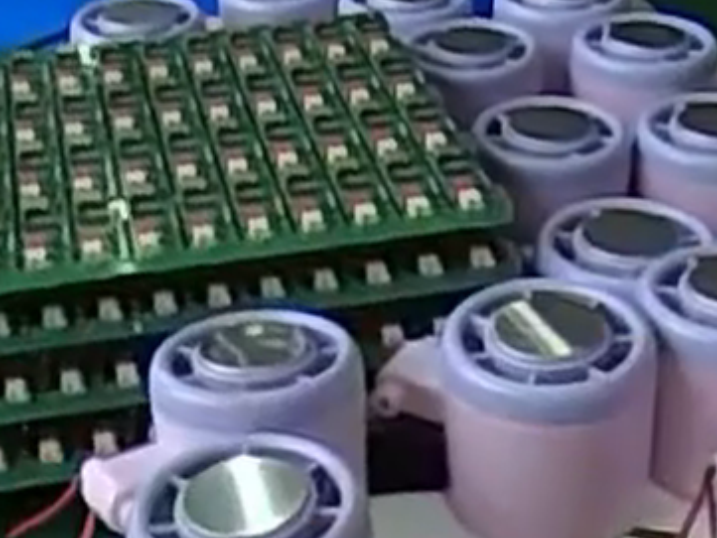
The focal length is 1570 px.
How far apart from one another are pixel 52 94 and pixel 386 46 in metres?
0.119

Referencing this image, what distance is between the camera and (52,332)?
45.2cm

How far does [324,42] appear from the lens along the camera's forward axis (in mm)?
562

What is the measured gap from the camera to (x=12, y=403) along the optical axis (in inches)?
17.75

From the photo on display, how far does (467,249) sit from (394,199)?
0.027 metres

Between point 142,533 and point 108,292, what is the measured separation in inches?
4.20

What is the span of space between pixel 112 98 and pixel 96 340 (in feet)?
0.353

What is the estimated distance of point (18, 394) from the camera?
0.454m

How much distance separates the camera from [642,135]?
54.2 cm

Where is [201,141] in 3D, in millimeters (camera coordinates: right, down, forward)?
(-50, -41, 503)

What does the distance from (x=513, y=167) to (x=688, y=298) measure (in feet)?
0.379

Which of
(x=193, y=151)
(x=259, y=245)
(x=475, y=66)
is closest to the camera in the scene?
(x=259, y=245)

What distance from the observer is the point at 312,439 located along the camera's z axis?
381 mm

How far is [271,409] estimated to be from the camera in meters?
0.394

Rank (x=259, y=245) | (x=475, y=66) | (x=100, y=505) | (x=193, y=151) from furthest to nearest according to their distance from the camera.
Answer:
(x=475, y=66), (x=193, y=151), (x=259, y=245), (x=100, y=505)

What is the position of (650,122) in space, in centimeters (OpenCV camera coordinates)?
(10.1, -5.1, 54.7)

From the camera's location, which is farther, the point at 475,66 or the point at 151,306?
the point at 475,66

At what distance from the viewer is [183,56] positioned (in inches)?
21.87

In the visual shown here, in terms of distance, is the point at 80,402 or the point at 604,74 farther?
the point at 604,74

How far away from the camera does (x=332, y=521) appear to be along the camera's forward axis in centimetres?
35.8

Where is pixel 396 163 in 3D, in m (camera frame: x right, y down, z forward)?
(0.012, -0.033, 0.485)
